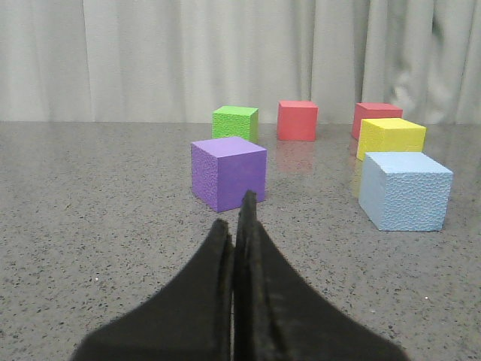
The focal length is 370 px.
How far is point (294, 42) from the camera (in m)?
0.727
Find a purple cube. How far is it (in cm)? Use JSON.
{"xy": [229, 165], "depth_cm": 36.2}
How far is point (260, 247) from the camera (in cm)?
9.3
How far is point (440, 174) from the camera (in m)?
0.331
